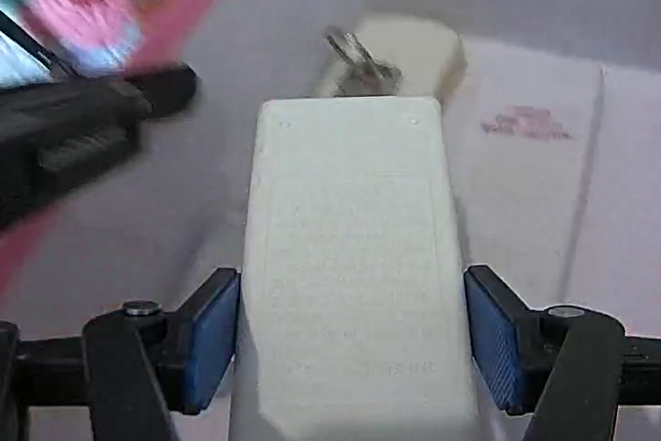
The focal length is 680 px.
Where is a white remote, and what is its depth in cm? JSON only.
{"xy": [352, 257], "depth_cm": 13.3}
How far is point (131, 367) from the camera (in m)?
0.080
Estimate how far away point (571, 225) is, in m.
0.235
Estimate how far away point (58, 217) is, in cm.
21.0
